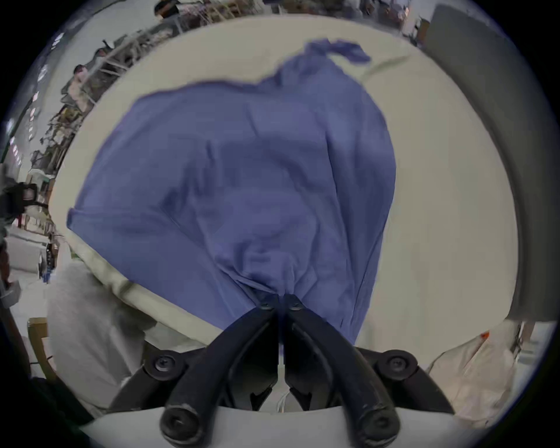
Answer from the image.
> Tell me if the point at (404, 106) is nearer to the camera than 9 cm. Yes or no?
no
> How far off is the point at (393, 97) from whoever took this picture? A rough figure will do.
Depth: 18 cm.
